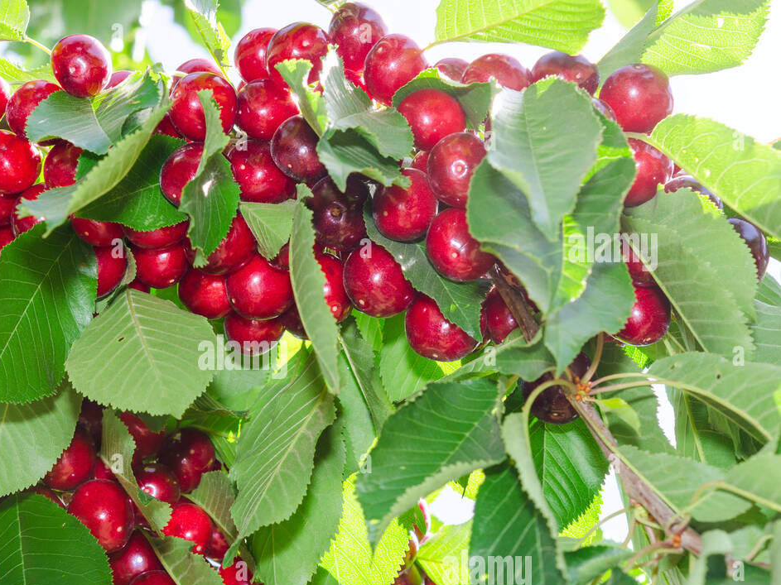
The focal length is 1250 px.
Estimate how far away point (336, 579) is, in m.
0.430
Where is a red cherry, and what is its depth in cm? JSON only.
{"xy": [436, 333], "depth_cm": 39.5}
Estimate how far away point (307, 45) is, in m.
0.385
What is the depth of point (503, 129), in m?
0.340
